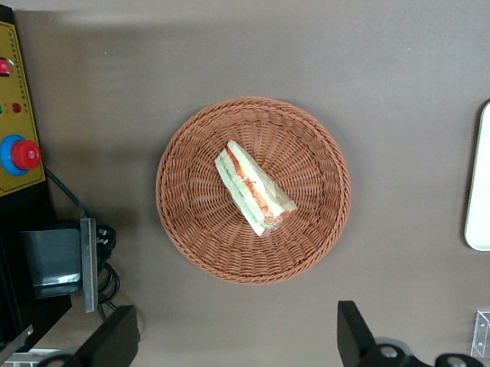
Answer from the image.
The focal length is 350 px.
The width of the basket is 290 mm.
